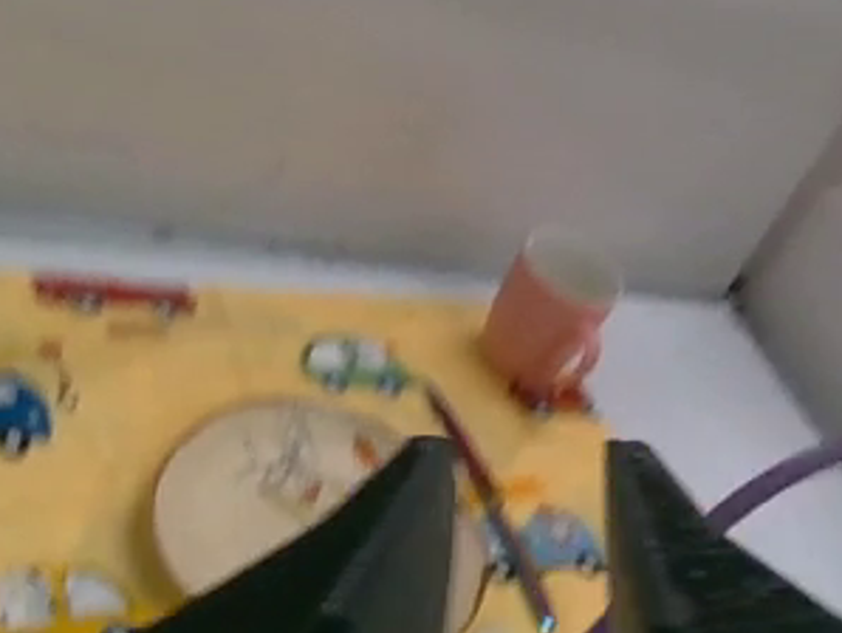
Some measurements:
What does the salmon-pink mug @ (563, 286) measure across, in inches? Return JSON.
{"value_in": 3.2}
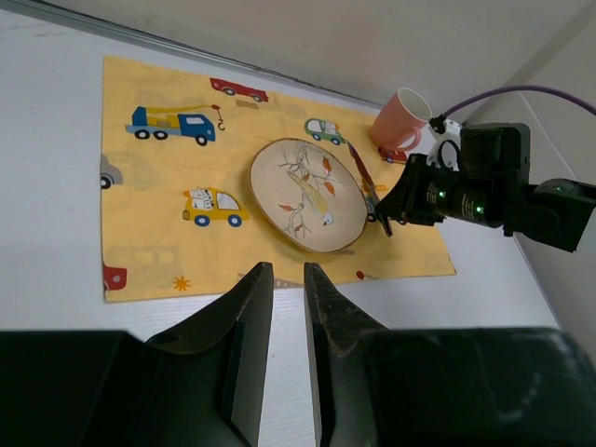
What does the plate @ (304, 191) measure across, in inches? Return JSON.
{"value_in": 7.6}
